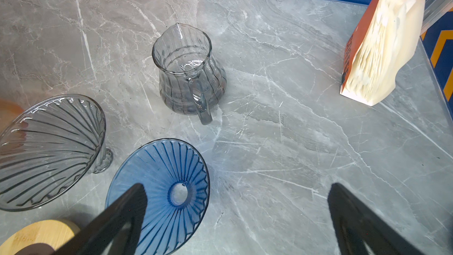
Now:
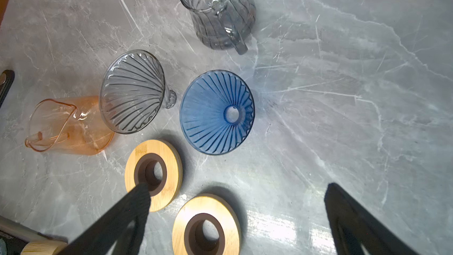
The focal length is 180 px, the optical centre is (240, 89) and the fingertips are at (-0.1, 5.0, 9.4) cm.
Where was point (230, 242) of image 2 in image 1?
out of view
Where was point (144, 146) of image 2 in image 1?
[34, 230]
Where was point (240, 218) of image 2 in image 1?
out of view
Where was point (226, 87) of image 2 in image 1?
[180, 161]
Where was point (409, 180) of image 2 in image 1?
out of view
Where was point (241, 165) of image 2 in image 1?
out of view
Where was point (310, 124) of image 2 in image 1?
[267, 218]
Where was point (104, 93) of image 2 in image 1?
[3, 141]
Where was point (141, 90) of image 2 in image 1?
[66, 143]
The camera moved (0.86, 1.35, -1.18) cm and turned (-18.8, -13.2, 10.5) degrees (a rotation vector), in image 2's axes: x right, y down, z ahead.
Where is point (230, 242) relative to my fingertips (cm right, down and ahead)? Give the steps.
Same point in image 1: out of view, so can't triangulate
Depth ≈ 23.7 cm
Right of the camera ≈ -1.2 cm
Down from the camera ≈ 18.8 cm
Offset = (right, down, depth) - fingertips = (-1.2, 18.8, 23.7) - (-0.1, 5.0, 9.4) = (-1.1, 13.8, 14.3) cm
If I closed now, would that point be between the fingertips? no
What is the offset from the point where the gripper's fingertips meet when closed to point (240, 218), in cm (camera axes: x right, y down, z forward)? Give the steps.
Same point in image 1: out of view, so can't triangulate
Depth ≈ 26.3 cm
Right of the camera ≈ 0.1 cm
Down from the camera ≈ 17.6 cm
Offset = (right, down, depth) - fingertips = (0.1, 17.6, 26.3) - (-0.1, 5.0, 9.4) = (0.2, 12.6, 16.9) cm
If I closed now, would that point be between the fingertips? no
